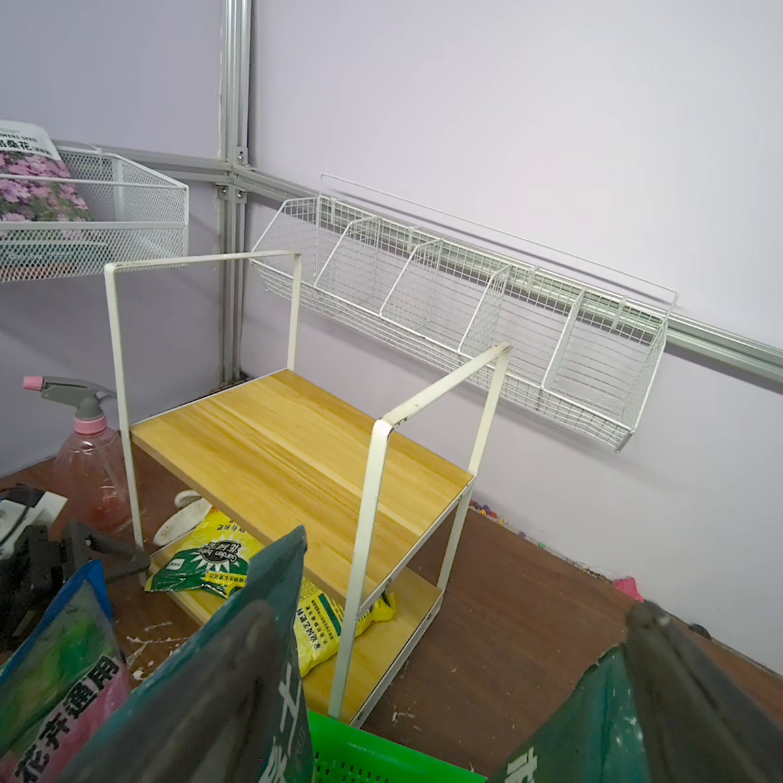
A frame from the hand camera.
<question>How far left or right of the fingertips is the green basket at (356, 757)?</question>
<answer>I'd say 70 millimetres left.</answer>
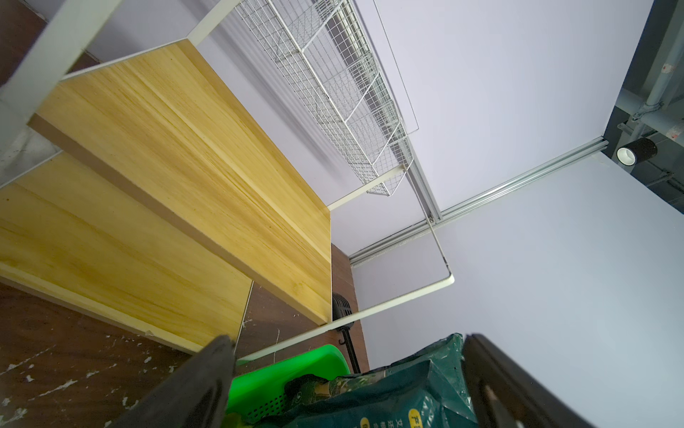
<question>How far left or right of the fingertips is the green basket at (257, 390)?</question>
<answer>I'd say 117 millimetres left.</answer>
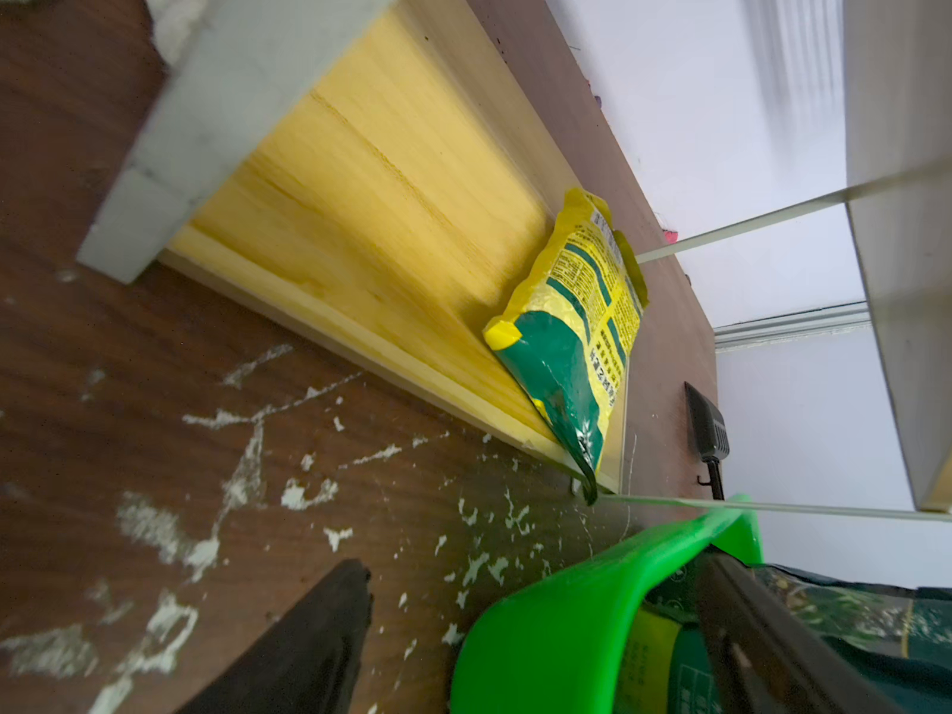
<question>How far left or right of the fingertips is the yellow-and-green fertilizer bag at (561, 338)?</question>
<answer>I'd say 16 millimetres right.</answer>
